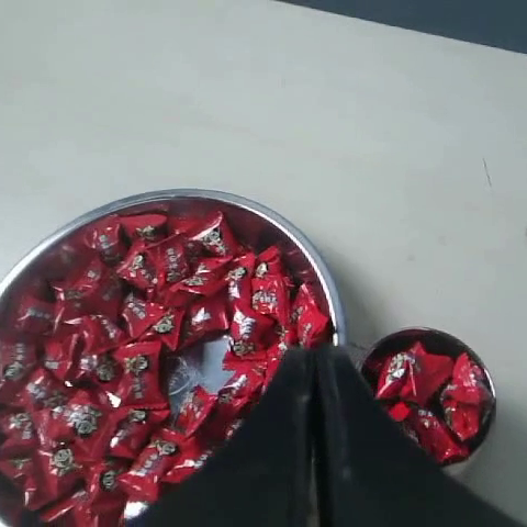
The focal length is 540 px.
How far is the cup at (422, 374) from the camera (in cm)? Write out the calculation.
True size ~ 6.3 cm
Edge pixels: (385, 337), (485, 437)
Size in pixels = sqrt((485 - 385)**2 + (437 - 337)**2) = 141 px
Distance from the camera = focal length * true size / size in pixels = 540 * 6.3 / 141 = 24.1 cm
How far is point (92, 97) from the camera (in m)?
0.497
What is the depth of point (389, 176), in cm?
41.9
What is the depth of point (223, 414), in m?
0.316
